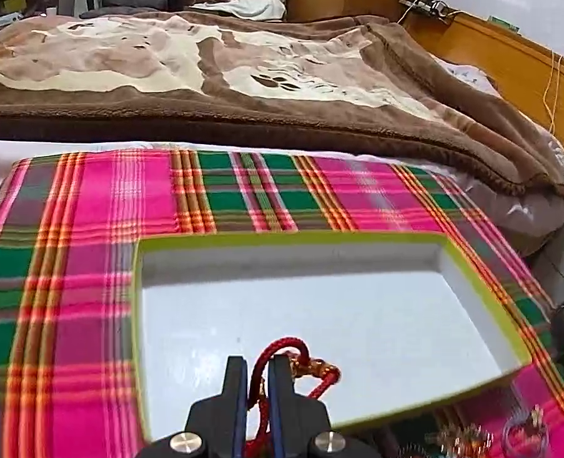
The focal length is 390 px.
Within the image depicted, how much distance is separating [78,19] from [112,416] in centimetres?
179.8

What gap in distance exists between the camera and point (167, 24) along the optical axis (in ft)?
4.434

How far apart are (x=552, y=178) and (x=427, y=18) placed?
4.677 feet

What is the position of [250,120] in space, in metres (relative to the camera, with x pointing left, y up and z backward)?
(0.047, 0.167, -0.568)

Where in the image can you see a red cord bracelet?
(299,368)

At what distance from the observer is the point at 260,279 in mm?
289

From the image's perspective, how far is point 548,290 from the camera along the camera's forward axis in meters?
0.898

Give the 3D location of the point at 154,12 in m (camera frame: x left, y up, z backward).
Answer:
(0.575, 1.042, -1.542)

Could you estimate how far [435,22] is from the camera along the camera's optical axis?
1.730m

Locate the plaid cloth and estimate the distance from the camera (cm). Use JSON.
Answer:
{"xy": [42, 337], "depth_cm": 20.6}

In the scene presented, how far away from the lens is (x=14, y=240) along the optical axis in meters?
0.263

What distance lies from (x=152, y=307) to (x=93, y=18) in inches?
66.59

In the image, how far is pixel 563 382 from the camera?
27.2 centimetres

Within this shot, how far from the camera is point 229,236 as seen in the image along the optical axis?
278 mm

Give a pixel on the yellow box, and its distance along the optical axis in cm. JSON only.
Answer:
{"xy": [479, 294], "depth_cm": 30.3}

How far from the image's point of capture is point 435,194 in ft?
1.564

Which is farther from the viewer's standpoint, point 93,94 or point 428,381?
point 93,94

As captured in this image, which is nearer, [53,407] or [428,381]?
[53,407]

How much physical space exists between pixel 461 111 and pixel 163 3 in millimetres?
1822

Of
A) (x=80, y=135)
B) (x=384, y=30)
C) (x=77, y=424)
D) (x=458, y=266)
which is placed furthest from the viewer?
(x=384, y=30)
